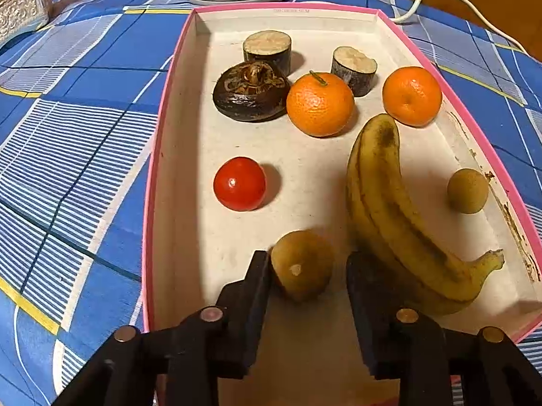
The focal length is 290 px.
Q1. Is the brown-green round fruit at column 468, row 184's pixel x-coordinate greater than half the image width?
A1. yes

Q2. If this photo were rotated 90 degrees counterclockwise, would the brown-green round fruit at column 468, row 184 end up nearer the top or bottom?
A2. top

